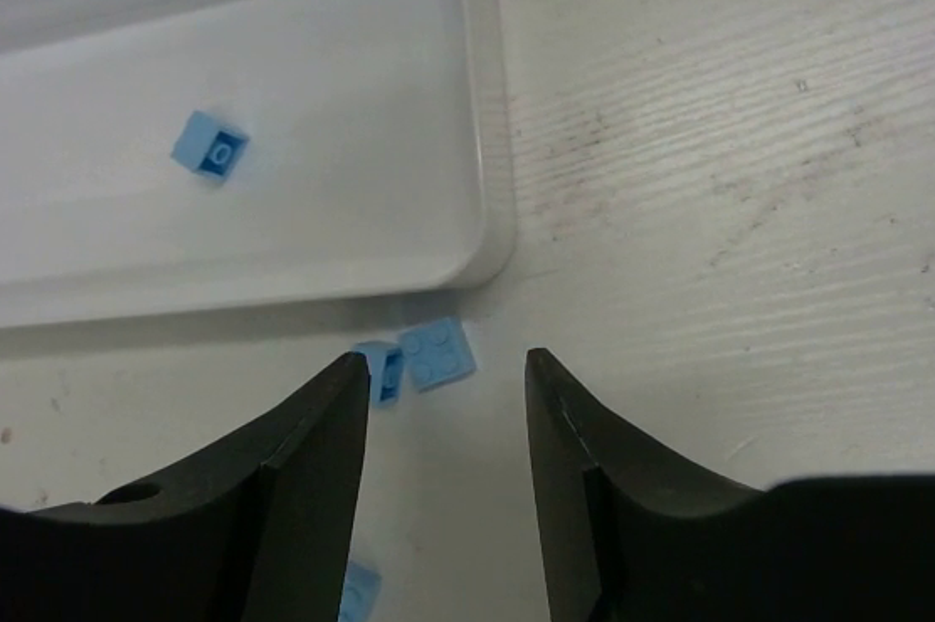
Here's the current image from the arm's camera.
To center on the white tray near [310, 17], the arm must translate left.
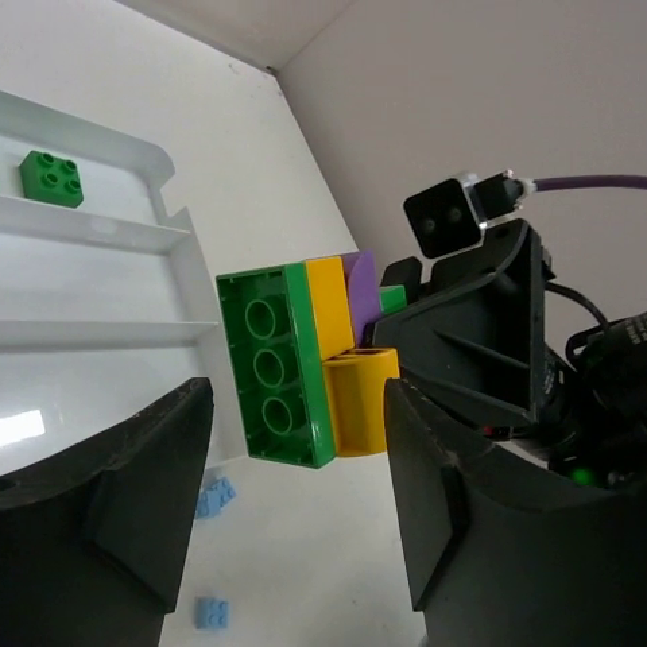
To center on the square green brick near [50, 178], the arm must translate left.
